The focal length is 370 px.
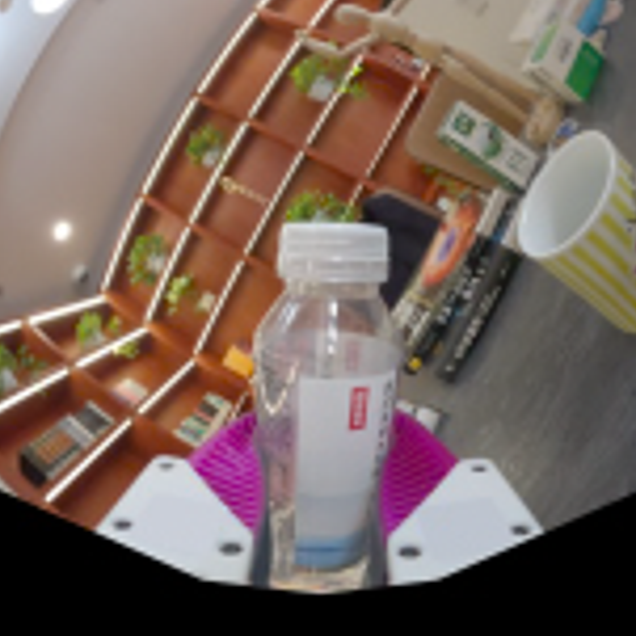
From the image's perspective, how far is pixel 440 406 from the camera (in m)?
0.363

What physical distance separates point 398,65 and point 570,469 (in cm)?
254.7

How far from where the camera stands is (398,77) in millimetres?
2048

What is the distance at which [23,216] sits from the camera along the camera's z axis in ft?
5.037

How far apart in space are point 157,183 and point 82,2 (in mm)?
1558

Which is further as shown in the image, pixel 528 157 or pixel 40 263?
pixel 40 263

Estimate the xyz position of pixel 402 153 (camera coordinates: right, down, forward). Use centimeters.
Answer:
(57.8, -110.2, 227.9)

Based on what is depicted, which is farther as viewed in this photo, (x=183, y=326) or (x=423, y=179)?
(x=183, y=326)

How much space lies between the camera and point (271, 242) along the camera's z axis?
2.474m

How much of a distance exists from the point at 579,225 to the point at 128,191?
2876 millimetres

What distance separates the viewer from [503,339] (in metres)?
0.311

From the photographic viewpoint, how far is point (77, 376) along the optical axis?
5.602 ft

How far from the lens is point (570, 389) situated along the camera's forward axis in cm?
19.6

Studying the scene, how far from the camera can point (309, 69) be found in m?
1.973

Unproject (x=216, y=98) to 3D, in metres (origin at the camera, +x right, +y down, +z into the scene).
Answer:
(-0.758, -1.572, 2.274)

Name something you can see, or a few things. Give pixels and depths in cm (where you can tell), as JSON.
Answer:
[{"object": "clear plastic water bottle", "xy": [330, 402]}, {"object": "yellow striped cup", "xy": [600, 229], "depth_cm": 11.6}]

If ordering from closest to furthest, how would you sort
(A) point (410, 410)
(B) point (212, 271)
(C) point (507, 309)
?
(C) point (507, 309) → (A) point (410, 410) → (B) point (212, 271)

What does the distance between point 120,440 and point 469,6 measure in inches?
92.08
